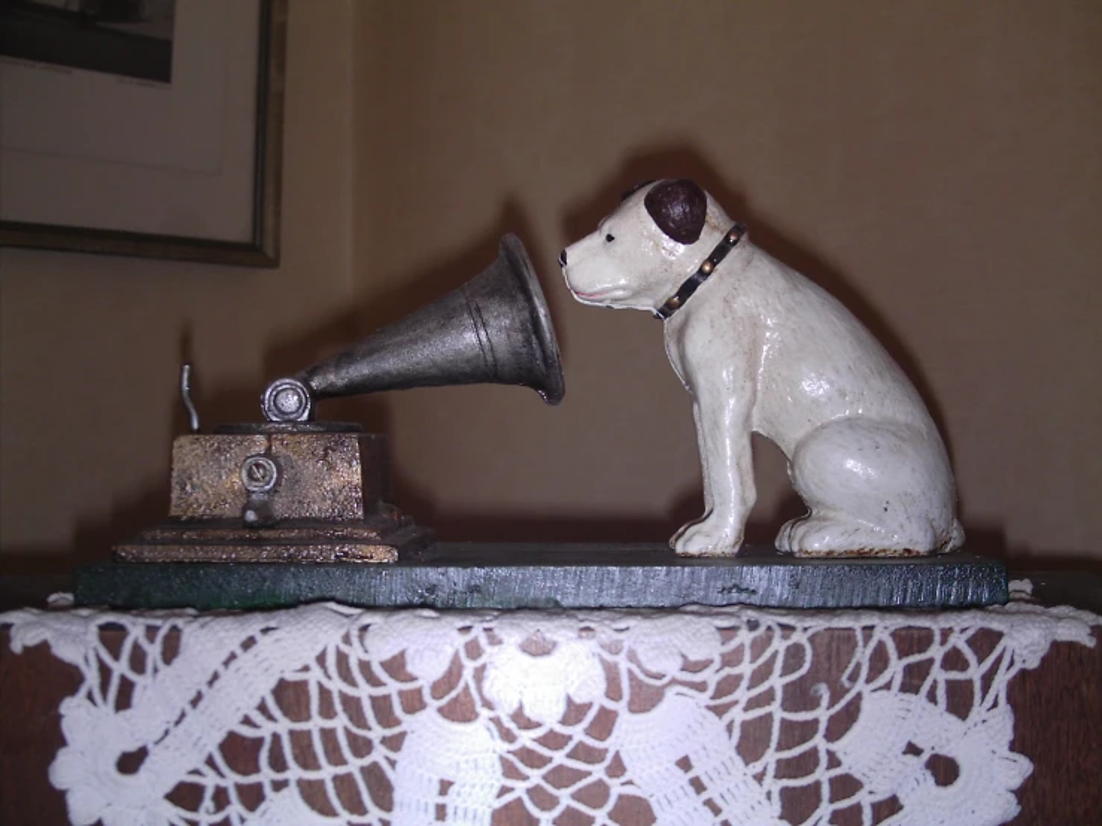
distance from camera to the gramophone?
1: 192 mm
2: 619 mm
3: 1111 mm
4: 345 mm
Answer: 4: 345 mm
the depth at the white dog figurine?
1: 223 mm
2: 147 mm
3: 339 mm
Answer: 3: 339 mm
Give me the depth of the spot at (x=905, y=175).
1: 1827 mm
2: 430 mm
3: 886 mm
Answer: 2: 430 mm
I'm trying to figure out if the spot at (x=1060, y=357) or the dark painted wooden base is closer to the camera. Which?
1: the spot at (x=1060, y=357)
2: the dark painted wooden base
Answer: 2: the dark painted wooden base
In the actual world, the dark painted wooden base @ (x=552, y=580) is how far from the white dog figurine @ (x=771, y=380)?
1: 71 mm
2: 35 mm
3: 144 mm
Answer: 1: 71 mm
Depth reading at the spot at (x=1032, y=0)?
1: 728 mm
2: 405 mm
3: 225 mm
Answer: 2: 405 mm
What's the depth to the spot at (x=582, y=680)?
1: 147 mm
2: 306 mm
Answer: 2: 306 mm
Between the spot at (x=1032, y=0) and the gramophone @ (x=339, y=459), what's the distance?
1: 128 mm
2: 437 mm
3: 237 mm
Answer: 3: 237 mm
